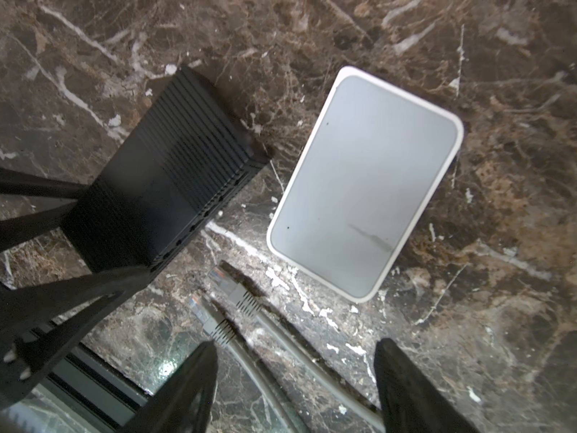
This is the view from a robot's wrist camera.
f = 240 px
Query: Judging by depth only, is the surface at (179, 271) nearer to the viewer than the surface at (498, 348)?
Result: No
Query: Judging by depth only, is the white box located at (363, 179) nearer to the viewer than the surface at (239, 262)?
Result: Yes
Query: Judging by depth only, is the surface at (193, 371) nearer to the viewer than the surface at (558, 323)?
Result: Yes
Query: Compute the depth of the surface at (482, 375) in camera coordinates.
Result: Around 14.3 cm.
Query: So how far away from us is the surface at (163, 99) in this picture?
Result: Around 14.7 cm.
Query: Let me check the distance from the surface at (498, 348) to the surface at (558, 323).
Result: ~3.3 cm
Query: How distant is the surface at (193, 371) from the white box located at (363, 179)?
Result: Around 10.6 cm.
